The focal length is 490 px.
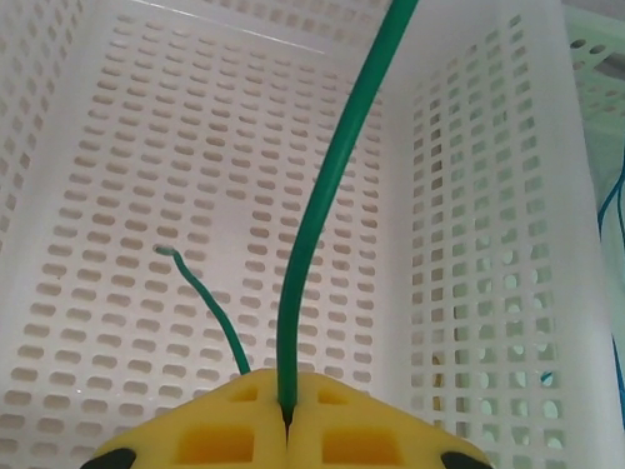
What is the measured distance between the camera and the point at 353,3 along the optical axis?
28.7 centimetres

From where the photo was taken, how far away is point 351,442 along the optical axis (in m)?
0.073

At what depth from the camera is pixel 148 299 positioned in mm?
235

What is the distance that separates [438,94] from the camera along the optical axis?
0.950ft

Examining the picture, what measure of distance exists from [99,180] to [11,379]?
10.0 cm

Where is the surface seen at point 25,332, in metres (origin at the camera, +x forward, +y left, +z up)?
(0.213, 0.128, -0.044)

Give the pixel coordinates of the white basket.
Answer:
[480,228]

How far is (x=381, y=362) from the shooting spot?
26.3 centimetres

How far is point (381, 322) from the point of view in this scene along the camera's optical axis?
0.889ft

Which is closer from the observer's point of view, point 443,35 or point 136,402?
point 136,402

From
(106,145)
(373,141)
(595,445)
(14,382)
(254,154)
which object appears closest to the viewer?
(595,445)

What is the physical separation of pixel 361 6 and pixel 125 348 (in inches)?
9.06

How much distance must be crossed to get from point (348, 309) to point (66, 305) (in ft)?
0.460

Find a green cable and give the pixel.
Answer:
(324, 203)

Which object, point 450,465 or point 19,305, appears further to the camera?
point 19,305

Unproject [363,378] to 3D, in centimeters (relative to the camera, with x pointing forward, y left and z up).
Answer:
(26.2, -2.6, -7.5)

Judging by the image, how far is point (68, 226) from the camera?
0.232m

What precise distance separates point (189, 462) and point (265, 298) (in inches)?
7.24

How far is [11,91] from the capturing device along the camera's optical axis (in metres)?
0.207
